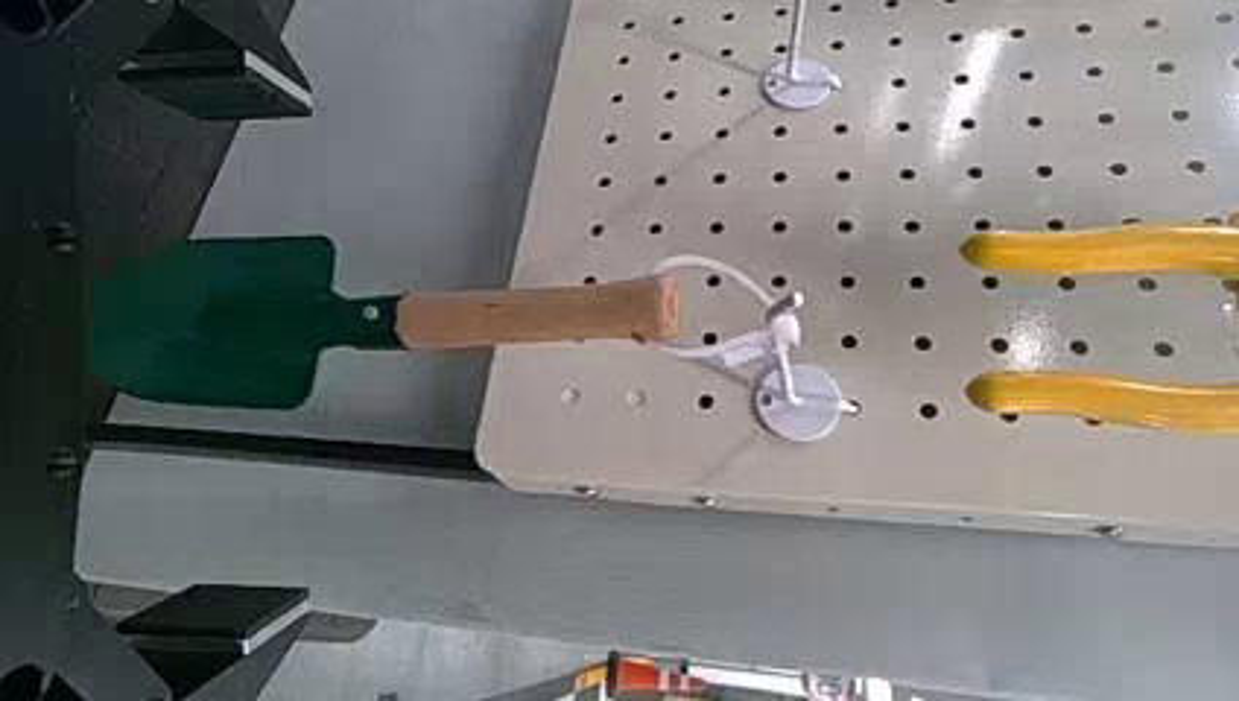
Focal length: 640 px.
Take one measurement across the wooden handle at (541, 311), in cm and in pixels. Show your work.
True span ≈ 8.8 cm
Opposite edges: (398, 316), (675, 307)
Apparent span = √((675 − 398)² + (316 − 307)²) = 277 px
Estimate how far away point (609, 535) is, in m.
0.285
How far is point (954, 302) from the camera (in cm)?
26.2
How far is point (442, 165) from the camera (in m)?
0.401
